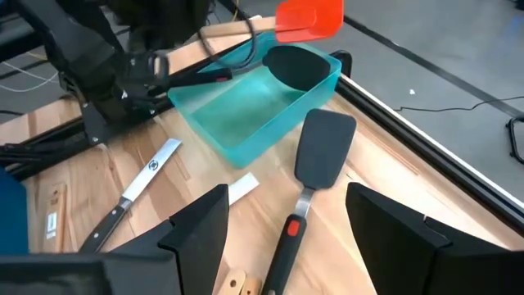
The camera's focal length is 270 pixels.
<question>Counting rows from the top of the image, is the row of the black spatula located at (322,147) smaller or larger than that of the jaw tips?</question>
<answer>smaller</answer>
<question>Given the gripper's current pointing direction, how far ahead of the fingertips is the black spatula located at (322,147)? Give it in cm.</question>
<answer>approx. 27.8 centimetres</answer>
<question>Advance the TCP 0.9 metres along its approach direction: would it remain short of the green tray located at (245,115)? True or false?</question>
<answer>false</answer>
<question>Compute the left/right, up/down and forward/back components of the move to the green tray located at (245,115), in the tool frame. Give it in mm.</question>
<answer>left by 53 millimetres, down by 62 millimetres, forward by 387 millimetres</answer>
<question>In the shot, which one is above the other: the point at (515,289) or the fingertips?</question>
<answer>the fingertips</answer>
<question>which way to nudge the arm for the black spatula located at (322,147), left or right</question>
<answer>right</answer>
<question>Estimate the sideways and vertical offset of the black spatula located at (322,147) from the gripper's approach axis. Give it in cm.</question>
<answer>right by 7.2 centimetres, down by 8.6 centimetres</answer>
